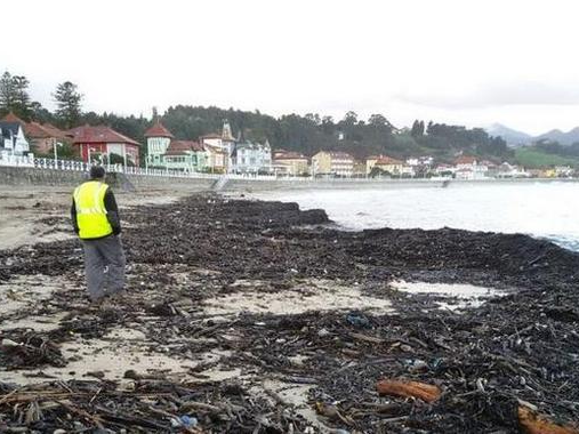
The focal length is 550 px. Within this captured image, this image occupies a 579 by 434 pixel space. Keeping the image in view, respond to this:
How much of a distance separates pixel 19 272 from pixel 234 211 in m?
22.8

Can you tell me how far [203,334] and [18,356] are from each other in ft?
6.28

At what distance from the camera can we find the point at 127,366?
187 inches

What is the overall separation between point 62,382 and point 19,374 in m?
0.57

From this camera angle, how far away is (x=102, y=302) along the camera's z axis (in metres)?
6.99

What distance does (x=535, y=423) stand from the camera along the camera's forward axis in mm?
3934

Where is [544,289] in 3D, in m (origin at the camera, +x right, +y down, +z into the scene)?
(4.66, 1.33, 10.29)

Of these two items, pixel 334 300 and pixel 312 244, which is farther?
pixel 312 244

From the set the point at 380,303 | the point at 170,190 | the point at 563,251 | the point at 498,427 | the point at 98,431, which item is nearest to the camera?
the point at 98,431

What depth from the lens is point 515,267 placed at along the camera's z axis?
13.5 m

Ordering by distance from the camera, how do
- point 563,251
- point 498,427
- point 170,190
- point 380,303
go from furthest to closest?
1. point 170,190
2. point 563,251
3. point 380,303
4. point 498,427

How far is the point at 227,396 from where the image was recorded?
13.4 ft

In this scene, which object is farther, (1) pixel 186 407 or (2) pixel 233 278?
(2) pixel 233 278

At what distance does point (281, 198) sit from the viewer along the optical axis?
60.7m

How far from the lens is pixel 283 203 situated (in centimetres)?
3965

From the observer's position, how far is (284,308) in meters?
7.79

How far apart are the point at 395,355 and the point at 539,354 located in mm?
1543

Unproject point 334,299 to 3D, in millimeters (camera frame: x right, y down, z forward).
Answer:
(708, 1331, 8840)

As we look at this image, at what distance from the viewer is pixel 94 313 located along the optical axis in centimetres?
647

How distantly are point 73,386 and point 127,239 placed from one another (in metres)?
11.3

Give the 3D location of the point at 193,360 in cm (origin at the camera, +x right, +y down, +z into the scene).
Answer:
(-89, 133, 505)

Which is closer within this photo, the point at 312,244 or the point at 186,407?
the point at 186,407

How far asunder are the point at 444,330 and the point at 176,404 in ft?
12.5
